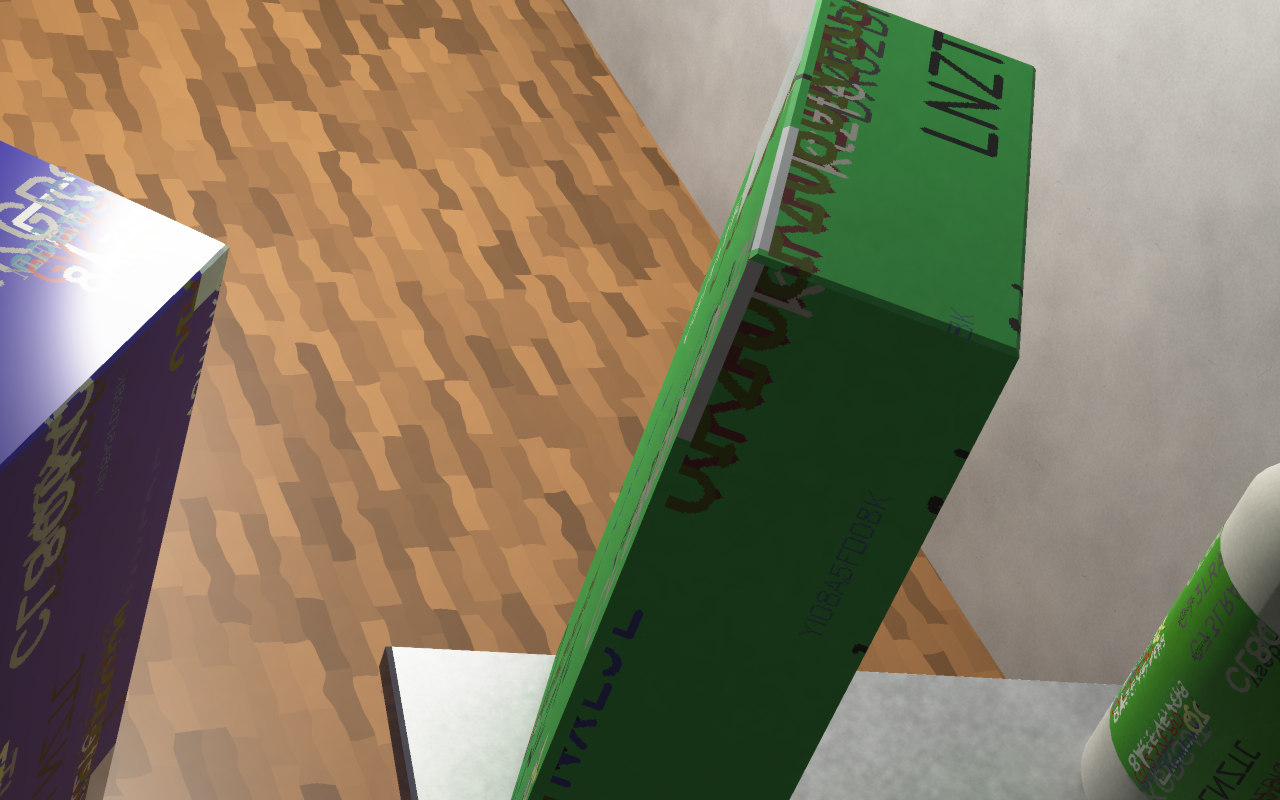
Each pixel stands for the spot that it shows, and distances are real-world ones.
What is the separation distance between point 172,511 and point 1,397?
0.946ft

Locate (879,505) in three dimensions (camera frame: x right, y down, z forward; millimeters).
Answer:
(34, 15, 302)

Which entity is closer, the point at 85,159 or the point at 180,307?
the point at 180,307

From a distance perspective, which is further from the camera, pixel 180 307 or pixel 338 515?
pixel 338 515

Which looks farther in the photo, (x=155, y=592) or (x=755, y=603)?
(x=155, y=592)

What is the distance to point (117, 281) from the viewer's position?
0.436m

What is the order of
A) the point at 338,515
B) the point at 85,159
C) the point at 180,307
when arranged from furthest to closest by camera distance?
1. the point at 85,159
2. the point at 338,515
3. the point at 180,307

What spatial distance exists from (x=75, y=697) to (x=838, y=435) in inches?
10.34

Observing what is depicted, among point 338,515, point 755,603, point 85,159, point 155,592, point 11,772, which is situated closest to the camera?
point 755,603

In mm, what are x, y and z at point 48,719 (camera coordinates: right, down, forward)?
(-133, 72, 484)

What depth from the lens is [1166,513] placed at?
0.671 m

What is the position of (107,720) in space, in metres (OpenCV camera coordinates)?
(-0.132, 0.079, 0.534)

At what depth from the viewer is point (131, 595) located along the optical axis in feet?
1.655

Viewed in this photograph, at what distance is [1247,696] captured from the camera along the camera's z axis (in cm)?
42.0

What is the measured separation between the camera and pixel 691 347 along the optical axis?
1.142ft

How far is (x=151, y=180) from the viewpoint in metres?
0.818

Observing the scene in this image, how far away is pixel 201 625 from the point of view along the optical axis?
2.134ft

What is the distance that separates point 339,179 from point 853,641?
57.4 centimetres

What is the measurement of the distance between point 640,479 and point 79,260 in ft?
0.476

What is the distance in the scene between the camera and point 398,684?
42.6 centimetres

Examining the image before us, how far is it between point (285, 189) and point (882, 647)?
0.296 meters

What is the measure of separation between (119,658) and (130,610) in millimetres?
16

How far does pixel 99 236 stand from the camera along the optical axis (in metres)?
0.446
